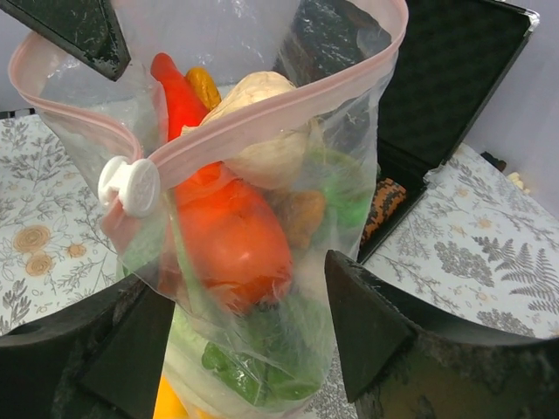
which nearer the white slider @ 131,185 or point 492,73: The white slider @ 131,185
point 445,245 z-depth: 48.0 centimetres
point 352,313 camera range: 10.9 centimetres
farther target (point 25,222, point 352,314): Point 25,222
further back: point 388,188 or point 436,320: Point 388,188
